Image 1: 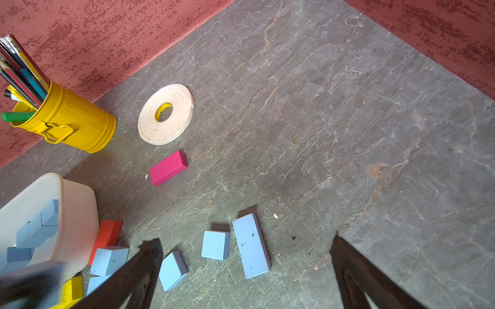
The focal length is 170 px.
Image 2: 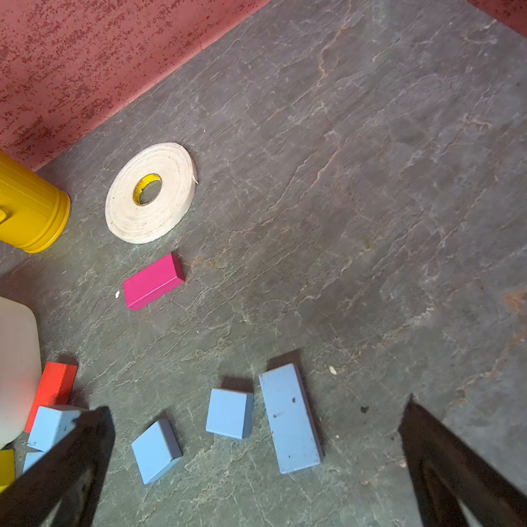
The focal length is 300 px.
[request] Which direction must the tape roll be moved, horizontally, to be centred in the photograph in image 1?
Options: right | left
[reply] right
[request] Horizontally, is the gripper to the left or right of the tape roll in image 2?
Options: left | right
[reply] right
